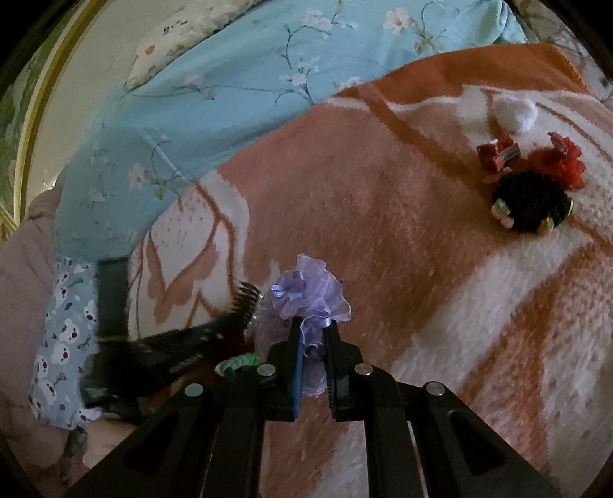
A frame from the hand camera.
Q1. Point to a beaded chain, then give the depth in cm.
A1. Beaded chain not found.

Q2. Find an orange-and-white blanket. Give the pixel, then the depth in cm.
A2. (383, 230), 19.3 cm

Q3. What depth would a depth sensor at the camera report for the point at (384, 91)?
A3. Roughly 26.4 cm.

Q4. Find a lilac ribbon scrunchie and give the pixel.
A4. (307, 303)

Q5. Judging by depth only, is the point at (466, 134) nearer to the viewer than the point at (469, 356)?
A5. No.

